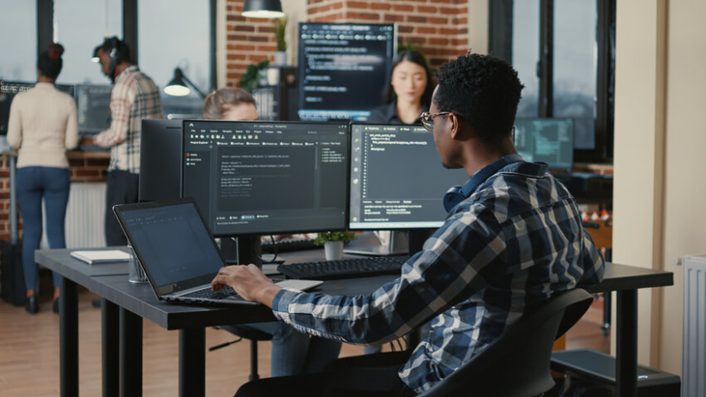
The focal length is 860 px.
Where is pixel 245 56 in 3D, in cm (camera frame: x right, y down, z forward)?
(-82, -109, 657)

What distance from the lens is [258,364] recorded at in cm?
387

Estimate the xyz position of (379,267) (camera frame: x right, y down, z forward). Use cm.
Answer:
(7, 19, 229)

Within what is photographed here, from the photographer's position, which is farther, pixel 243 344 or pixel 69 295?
pixel 243 344

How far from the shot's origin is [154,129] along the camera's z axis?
2381 millimetres

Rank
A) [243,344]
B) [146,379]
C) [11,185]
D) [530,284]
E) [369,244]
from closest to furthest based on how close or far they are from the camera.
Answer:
[530,284] → [369,244] → [146,379] → [243,344] → [11,185]

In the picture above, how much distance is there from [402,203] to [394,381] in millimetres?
772

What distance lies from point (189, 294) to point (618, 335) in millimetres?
1278

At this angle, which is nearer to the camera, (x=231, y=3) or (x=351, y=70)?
(x=351, y=70)

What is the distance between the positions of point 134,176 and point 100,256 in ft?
8.35

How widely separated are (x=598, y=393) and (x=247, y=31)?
4.50 metres

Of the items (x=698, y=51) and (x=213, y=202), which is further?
(x=698, y=51)

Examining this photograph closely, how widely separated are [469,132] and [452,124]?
35 millimetres

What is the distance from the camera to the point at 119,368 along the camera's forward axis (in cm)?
238

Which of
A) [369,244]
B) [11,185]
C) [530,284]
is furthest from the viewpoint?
[11,185]

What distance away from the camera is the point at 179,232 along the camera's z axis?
6.63 ft

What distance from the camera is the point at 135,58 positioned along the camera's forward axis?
20.7ft

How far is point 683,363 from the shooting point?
9.30 ft

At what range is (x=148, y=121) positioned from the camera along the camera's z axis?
7.79 feet

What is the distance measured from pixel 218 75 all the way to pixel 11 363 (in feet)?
10.5

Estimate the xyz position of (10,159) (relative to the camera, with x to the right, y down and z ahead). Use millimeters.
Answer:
(-2081, -235, 5211)

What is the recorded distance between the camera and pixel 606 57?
5129mm

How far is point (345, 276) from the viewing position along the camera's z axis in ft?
7.21
